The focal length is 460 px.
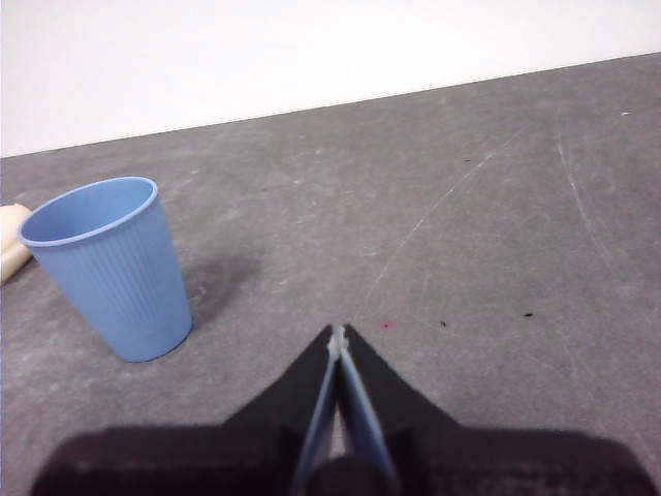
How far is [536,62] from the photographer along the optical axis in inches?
27.34

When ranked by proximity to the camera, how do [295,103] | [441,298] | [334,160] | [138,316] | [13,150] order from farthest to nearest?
[13,150] > [295,103] > [334,160] > [441,298] > [138,316]

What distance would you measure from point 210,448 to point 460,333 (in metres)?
0.253

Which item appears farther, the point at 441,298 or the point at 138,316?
the point at 441,298

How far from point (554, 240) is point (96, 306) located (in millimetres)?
312

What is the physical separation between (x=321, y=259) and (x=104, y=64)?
56.6cm

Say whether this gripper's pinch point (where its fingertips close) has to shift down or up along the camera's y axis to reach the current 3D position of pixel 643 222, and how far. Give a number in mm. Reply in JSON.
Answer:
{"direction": "up", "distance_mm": 44}

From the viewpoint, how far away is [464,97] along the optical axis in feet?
2.181

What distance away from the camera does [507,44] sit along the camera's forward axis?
0.682 meters

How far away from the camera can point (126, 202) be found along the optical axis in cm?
31.3

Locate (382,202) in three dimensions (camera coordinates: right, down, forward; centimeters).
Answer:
(4.2, -4.3, 44.8)

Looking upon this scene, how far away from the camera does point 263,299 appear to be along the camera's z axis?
353 mm

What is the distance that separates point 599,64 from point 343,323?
0.617m

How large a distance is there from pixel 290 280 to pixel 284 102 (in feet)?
1.506

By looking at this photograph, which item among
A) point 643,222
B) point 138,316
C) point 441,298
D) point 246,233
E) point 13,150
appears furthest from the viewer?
point 13,150

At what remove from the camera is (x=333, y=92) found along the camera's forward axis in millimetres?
733

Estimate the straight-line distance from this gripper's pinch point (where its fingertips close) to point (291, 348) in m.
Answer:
0.177

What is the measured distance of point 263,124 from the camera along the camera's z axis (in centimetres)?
72.5

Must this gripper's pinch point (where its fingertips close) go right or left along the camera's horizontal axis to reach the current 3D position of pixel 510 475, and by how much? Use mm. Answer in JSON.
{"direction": "right", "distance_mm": 19}

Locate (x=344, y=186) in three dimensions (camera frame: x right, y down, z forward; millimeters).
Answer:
(6, -63, 490)

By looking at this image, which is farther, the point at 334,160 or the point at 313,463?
the point at 334,160

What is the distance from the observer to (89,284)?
251 mm

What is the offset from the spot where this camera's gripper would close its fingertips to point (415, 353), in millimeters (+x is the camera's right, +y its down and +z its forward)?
(47, 39, 147)

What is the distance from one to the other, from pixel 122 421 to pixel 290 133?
0.471m

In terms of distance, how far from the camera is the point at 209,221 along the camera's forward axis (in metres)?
0.476

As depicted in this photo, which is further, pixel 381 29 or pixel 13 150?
pixel 13 150

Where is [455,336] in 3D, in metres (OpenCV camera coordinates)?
(0.072, 0.055, 0.287)
